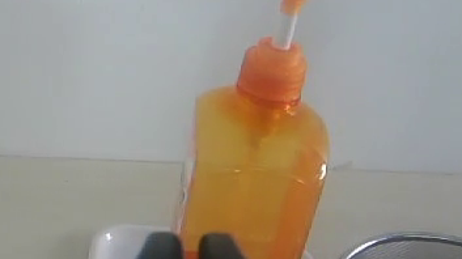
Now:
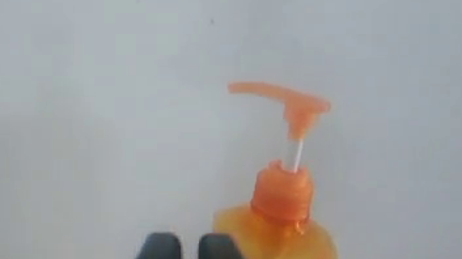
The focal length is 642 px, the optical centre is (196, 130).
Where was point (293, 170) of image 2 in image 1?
[285, 47]
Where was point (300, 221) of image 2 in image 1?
[290, 103]
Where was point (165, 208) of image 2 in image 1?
[147, 90]
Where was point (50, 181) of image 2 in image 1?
[23, 60]
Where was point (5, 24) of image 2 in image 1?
out of view
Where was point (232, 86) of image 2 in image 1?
out of view
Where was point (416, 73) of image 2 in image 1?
out of view
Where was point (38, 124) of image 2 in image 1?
out of view
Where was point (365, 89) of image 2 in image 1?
out of view
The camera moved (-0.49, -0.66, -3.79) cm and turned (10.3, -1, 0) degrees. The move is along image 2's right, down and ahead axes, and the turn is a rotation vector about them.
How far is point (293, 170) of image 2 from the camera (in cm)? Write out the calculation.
Match in image 1: (285, 47)
Lens distortion: small
Corrected for the turn = (285, 47) rotated by (-10.3, 1, 0) degrees = (296, 163)
Disparity in y = 163 - 170 = -7 px, too small to triangulate
Depth by eye ~ 37.8 cm
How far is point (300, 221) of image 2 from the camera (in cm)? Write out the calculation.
Match in image 1: (290, 103)
Lens distortion: small
Corrected for the turn = (290, 103) rotated by (-10.3, 1, 0) degrees = (302, 219)
Disparity in x = 302 - 300 = 2 px, too small to triangulate
Depth by eye ~ 37.9 cm
